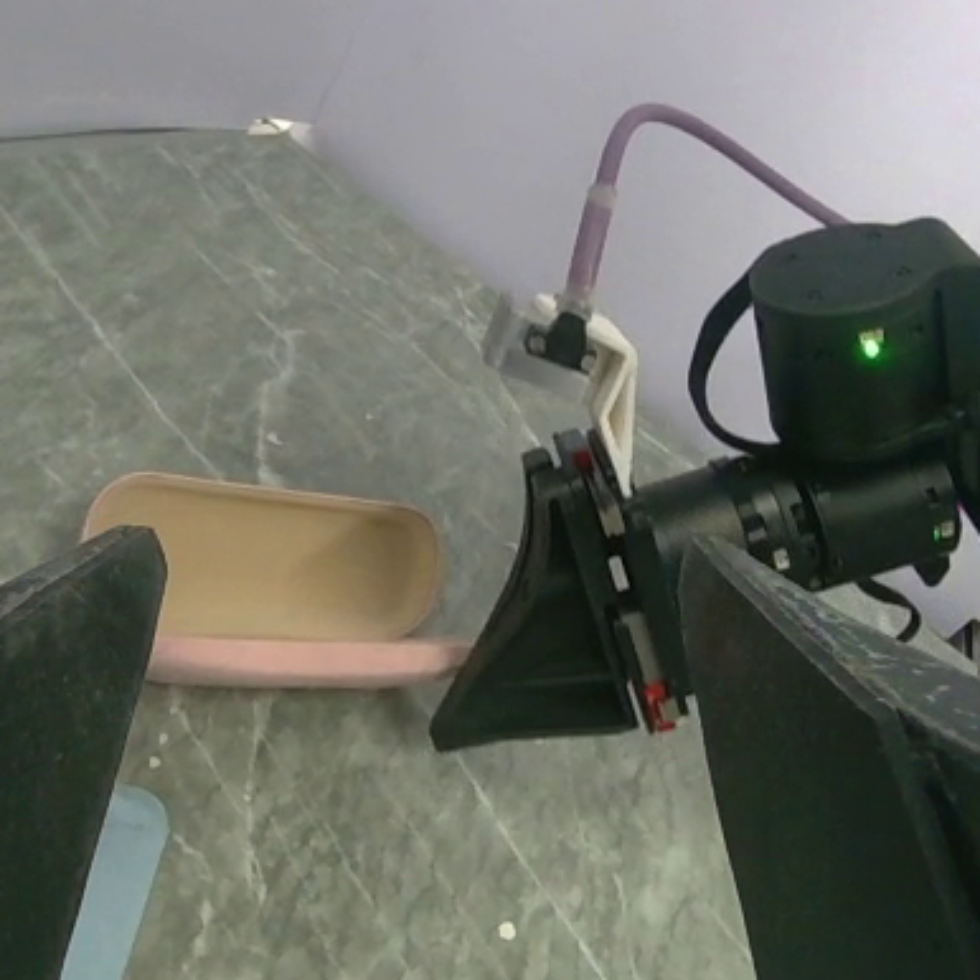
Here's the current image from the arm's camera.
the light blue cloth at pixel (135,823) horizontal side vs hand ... left
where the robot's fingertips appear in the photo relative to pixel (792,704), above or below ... above
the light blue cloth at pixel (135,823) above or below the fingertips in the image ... below
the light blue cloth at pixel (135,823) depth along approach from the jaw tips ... 3.1 cm
